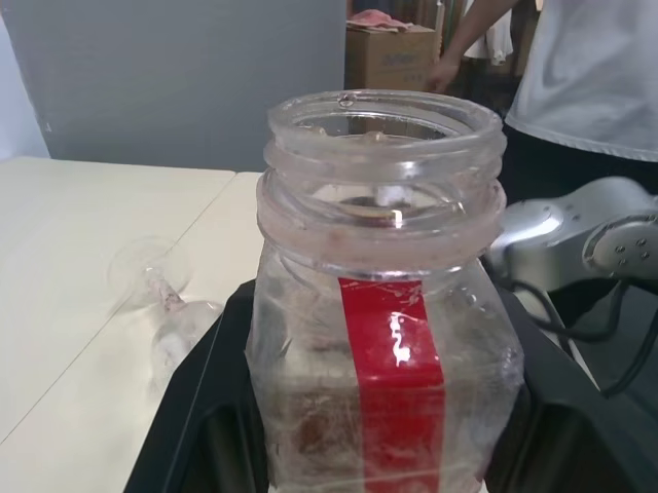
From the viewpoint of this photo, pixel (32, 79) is 26.4 in away.
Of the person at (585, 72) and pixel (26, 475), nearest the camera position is pixel (26, 475).
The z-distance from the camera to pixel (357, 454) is 2.4 in.
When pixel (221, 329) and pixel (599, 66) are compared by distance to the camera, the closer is pixel (221, 329).
